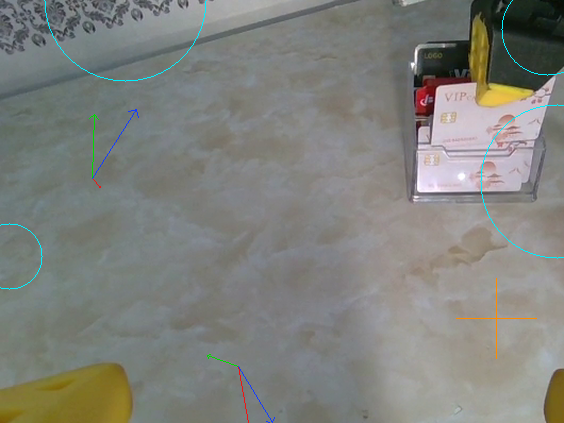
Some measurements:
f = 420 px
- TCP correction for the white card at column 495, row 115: Right by 12.1 cm, up by 1.4 cm.
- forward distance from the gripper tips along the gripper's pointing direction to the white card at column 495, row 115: 25.9 cm.
